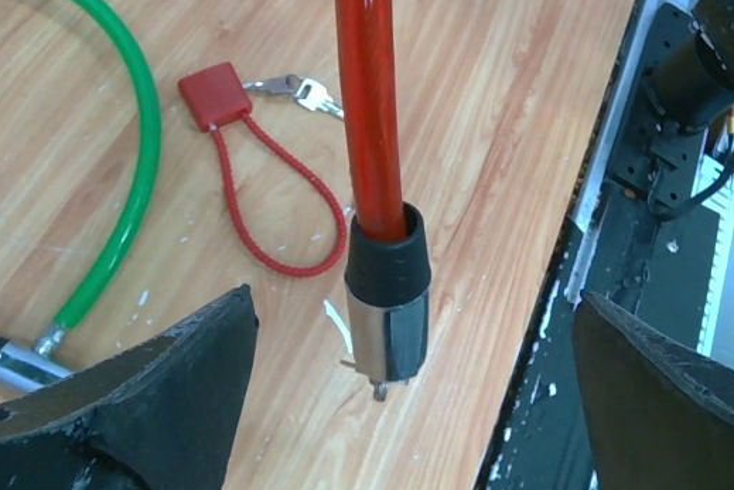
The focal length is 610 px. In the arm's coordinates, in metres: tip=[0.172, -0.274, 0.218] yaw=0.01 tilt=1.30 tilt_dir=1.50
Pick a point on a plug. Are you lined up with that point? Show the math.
Plug: pixel (388, 288)
Spot straight below the gripper: (391, 322)
Offset right in the image ≈ -0.004 m
Offset up in the image ≈ 0.007 m
Image right, in the arm's axes = (cos(yaw), sin(yaw)) = (cos(0.01), sin(0.01)) = (1.000, 0.010)
Image up, in the arm's axes = (-sin(yaw), cos(yaw)) = (-0.010, 1.000)
Move = offset right * image right + offset up * image up = -0.004 * (1.000, 0.010) + 0.007 * (-0.010, 1.000) = (-0.004, 0.007) m
New position = tip + move = (0.172, -0.274) + (-0.004, 0.007) = (0.168, -0.267) m
Length of the move = sqrt((-0.004)^2 + 0.007^2) = 0.008 m
Lined up (within 0.02 m)? 0.008 < 0.02, so yes
